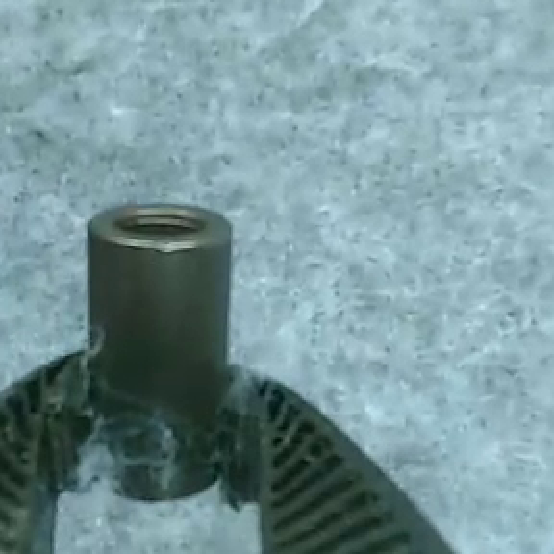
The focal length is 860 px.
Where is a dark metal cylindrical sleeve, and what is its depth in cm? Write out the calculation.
Pixel: (160, 258)
Edges: (160, 206), (160, 499)
Size in pixels = 499 - 206 = 293 px
Real size ≈ 3.8 cm
Distance from the camera = focal length · real size / size in pixels = 860 · 3.8 / 293 = 11.2 cm
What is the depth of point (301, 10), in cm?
16.1
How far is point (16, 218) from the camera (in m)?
0.17
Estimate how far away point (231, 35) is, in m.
0.16
